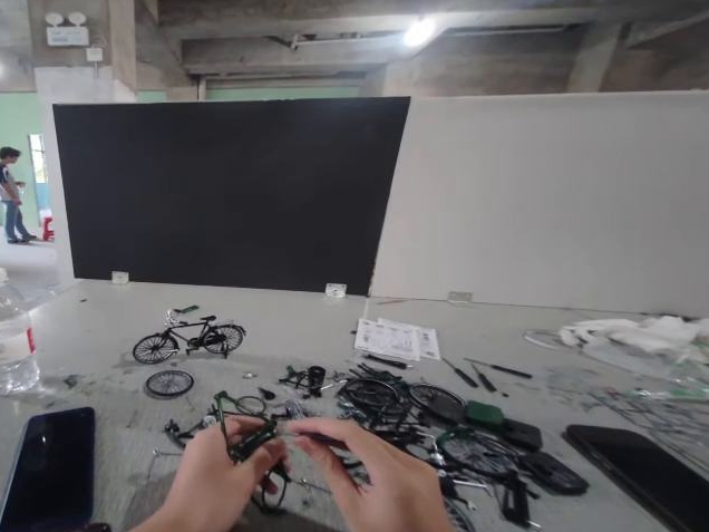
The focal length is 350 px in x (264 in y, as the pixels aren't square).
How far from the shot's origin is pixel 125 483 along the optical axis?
29.2cm

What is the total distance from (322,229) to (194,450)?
718mm

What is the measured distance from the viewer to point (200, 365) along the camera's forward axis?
0.51 meters

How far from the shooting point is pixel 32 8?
1199 millimetres

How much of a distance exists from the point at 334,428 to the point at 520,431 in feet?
1.08

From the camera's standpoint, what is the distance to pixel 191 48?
2.93 m

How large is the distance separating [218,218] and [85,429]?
0.75m

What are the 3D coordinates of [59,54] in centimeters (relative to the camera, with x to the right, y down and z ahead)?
(-148.8, -153.3, 133.9)

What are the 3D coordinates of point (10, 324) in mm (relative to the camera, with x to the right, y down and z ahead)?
(-450, 116, 342)

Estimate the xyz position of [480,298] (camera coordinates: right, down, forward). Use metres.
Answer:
(0.275, 0.104, 1.083)

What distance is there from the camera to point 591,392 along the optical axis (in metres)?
0.72

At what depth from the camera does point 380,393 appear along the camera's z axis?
550 millimetres

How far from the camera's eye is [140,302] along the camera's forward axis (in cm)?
68.0

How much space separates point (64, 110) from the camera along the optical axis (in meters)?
0.60

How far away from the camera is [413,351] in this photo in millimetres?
714
